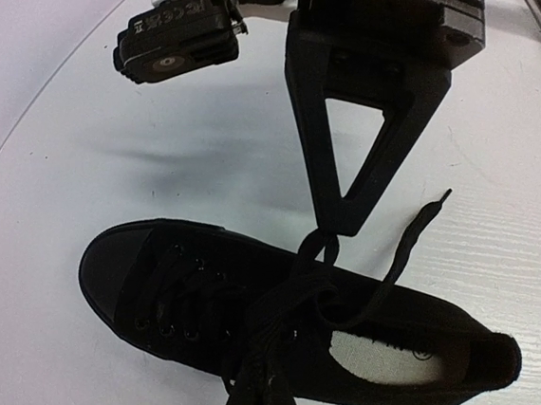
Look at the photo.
The 3D distance between the spot at (186, 323) and the spot at (241, 58) comes to 27.4 centimetres.
The spot at (93, 186) appears at a camera distance of 27.6 centimetres.
From the viewpoint of this photo, the spot at (233, 253) is 17.9 centimetres away.
The 3D distance between the spot at (93, 186) and the spot at (233, 253) comes to 18.2 centimetres.
